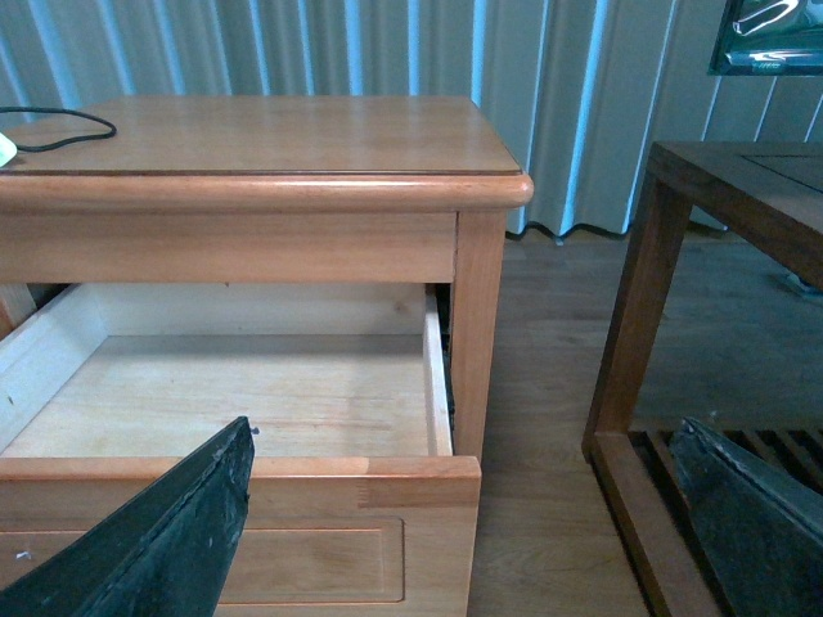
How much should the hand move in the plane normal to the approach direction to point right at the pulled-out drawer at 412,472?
Left 0.008 m, then down 0.122 m

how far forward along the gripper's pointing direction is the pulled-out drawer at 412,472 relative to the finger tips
~0.102 m

